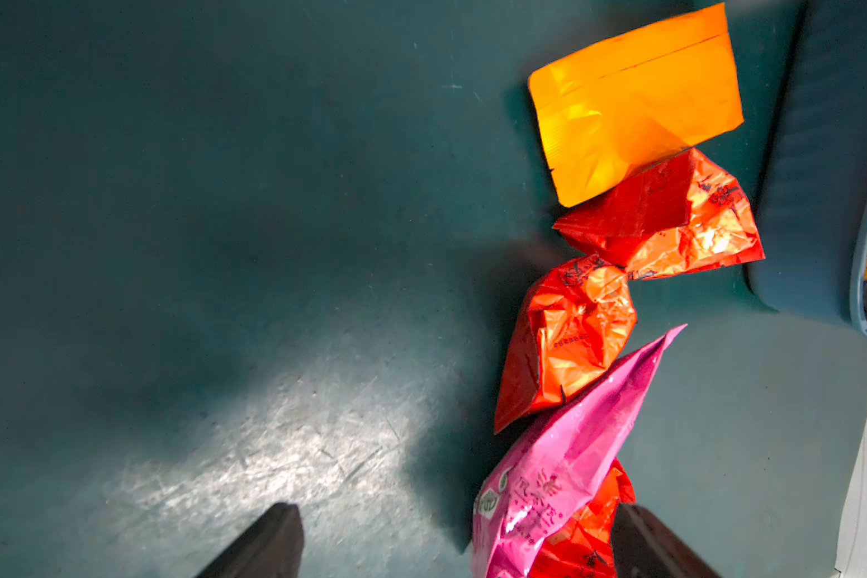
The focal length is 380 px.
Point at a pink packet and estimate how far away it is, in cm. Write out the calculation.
Location: (551, 471)
Opposite edges: (472, 572), (659, 338)
Size in the image = sqrt((659 - 472)**2 + (572 - 338)**2) = 300 px
Physical size ~ 12.2 cm
Distance from the camera = focal length * physical size / size in the image = 380 * 12.2 / 300 = 15.5 cm
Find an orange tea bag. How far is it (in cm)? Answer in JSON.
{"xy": [640, 96], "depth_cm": 16.7}
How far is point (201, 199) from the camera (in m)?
0.113
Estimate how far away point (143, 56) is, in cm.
10.2
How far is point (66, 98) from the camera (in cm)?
9.6
